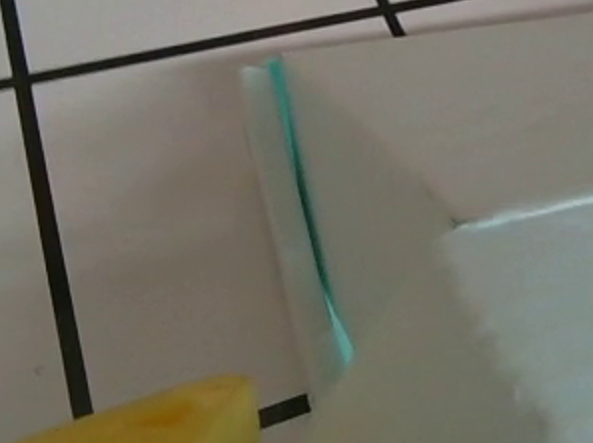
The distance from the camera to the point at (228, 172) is 199 millimetres.
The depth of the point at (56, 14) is 220 millimetres.
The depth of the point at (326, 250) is 175 millimetres.
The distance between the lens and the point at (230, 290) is 185 millimetres.
